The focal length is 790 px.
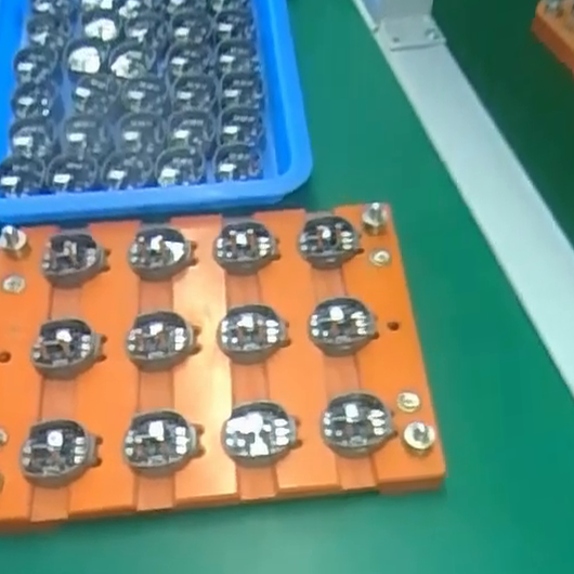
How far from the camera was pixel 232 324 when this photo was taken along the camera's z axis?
13.87 inches

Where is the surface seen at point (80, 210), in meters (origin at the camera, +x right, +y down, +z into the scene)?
(-0.098, -0.036, 0.390)

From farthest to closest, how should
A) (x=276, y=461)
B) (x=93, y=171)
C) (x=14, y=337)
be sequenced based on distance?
(x=93, y=171)
(x=14, y=337)
(x=276, y=461)

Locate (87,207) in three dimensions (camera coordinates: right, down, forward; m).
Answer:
(-0.095, -0.037, 0.390)

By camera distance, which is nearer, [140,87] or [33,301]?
[33,301]

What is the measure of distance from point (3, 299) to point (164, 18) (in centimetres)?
21.5

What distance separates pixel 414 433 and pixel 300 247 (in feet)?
0.38

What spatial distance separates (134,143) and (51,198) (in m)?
0.06

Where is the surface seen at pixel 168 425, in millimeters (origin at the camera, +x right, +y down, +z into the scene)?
(-48, 56, 322)

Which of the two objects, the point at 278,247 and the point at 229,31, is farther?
the point at 229,31

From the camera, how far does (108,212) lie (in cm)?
39.2

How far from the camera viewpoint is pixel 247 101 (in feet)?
1.49

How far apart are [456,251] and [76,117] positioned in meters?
0.22

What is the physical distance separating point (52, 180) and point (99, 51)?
0.339ft

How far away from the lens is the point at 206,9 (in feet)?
1.64

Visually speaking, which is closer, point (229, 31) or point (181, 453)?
point (181, 453)

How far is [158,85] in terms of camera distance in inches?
18.09

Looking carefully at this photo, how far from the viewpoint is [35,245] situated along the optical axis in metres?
0.38

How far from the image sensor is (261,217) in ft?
1.29

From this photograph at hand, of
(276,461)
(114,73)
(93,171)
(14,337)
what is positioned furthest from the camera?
(114,73)

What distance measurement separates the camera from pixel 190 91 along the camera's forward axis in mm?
461

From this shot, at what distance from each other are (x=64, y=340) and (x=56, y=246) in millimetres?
54

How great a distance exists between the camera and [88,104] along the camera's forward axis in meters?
0.45
